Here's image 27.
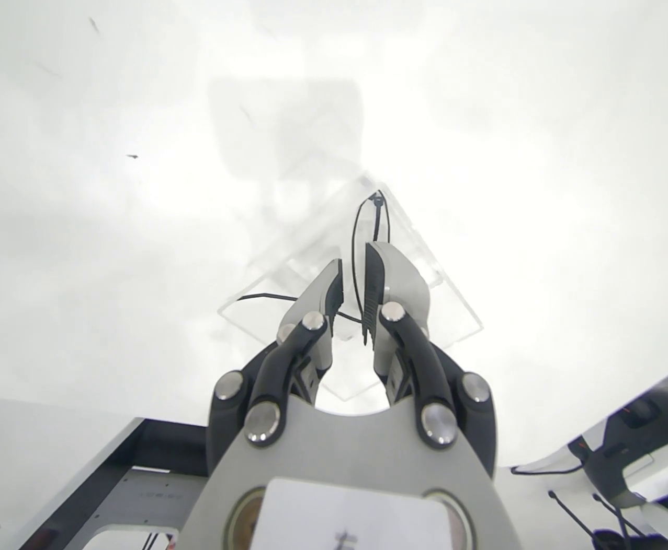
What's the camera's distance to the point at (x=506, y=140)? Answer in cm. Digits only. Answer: 10.2
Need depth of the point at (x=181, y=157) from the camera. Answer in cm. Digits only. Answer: 11.5
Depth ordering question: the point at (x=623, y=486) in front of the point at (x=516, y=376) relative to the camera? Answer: No.
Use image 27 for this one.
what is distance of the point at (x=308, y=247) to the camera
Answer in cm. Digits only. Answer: 14.0
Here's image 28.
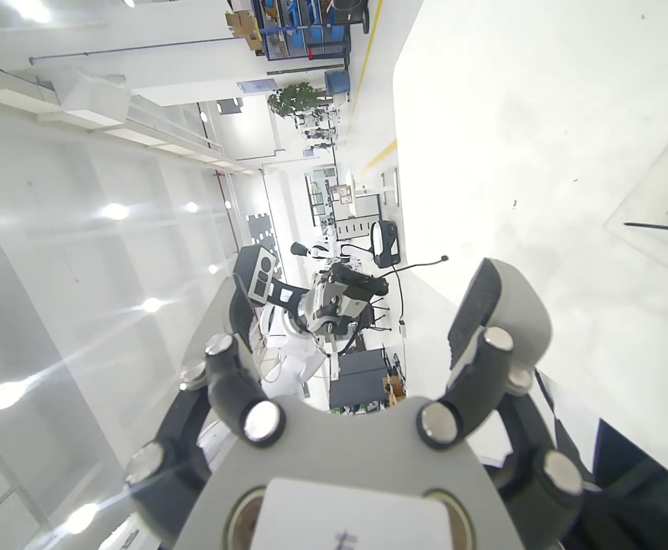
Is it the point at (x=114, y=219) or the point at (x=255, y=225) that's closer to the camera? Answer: point at (x=114, y=219)
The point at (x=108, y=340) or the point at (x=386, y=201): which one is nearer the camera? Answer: point at (x=386, y=201)
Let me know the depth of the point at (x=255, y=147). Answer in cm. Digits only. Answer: 664.2
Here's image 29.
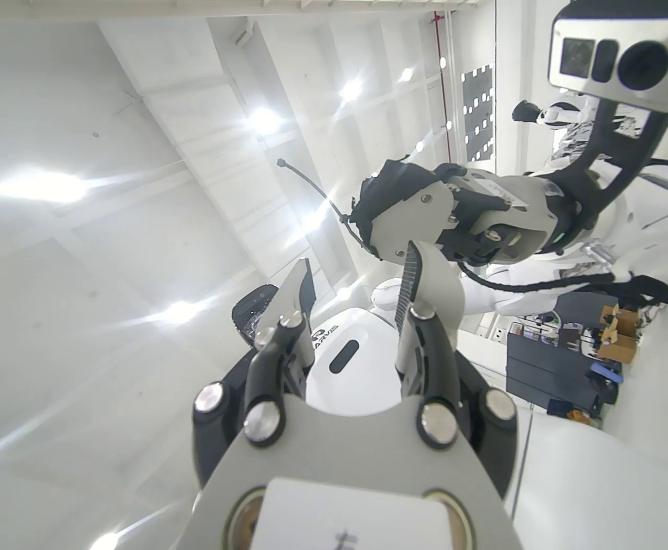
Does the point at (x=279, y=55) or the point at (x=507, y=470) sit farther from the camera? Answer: point at (x=279, y=55)
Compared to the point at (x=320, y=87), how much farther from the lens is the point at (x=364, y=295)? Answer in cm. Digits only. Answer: 146.1
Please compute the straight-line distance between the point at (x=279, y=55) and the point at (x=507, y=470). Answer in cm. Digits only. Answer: 346.1
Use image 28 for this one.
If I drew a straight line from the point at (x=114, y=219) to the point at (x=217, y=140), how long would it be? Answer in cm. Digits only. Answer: 347.3
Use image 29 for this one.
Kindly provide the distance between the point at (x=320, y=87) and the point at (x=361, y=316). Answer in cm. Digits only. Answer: 347.1
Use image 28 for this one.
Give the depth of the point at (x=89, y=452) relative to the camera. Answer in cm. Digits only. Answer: 389.9
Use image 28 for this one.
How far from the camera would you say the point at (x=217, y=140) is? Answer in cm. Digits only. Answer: 661.3
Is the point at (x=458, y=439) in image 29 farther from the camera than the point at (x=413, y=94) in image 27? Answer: No.
